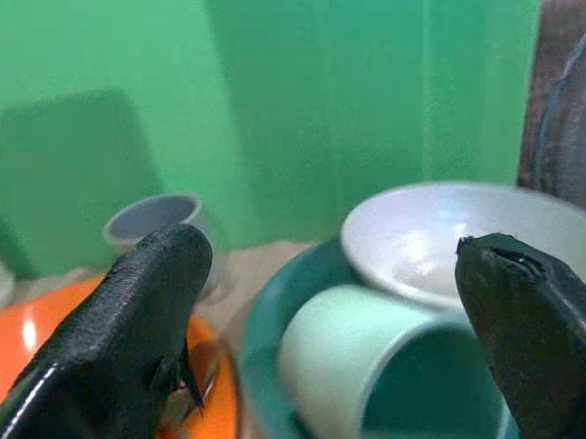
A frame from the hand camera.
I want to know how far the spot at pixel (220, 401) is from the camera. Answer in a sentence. In camera coordinates, the spot at pixel (220, 401) has a depth of 23.0 centimeters.
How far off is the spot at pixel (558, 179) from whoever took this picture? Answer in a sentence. The distance from the camera to the spot at pixel (558, 179) is 44.3 centimeters.
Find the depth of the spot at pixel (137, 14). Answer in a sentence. The depth of the spot at pixel (137, 14) is 29.3 centimeters.
